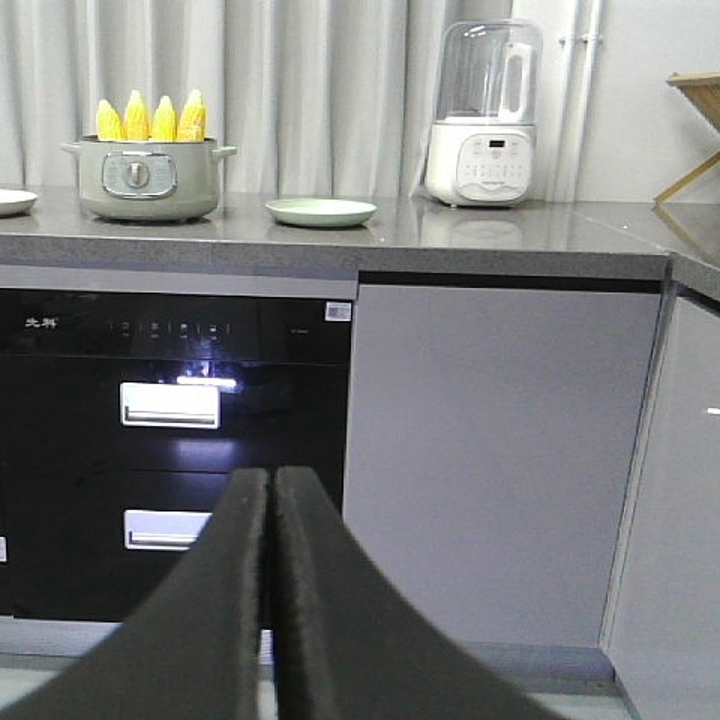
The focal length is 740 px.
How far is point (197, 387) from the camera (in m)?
1.210
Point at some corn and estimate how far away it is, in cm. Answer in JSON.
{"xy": [192, 123], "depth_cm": 131.4}
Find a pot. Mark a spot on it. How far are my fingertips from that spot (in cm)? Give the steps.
Where the fingertips would meet: pixel (276, 523), depth ≈ 12.0 cm
Pot: pixel (129, 179), depth ≈ 118.6 cm
Forward = object depth − fingertip depth = 118.6 − 12.0 = 106.6 cm
Right of the fingertips ≈ -23.3 cm
Down from the fingertips ≈ -28.4 cm
Straight-line distance = √(forward² + right² + down²) = √(106.6² + (-23.3)² + (-28.4)²) = 112.8 cm
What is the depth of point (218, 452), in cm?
128.8
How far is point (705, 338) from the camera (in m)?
1.008
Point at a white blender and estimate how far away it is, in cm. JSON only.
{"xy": [482, 131], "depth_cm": 145.9}
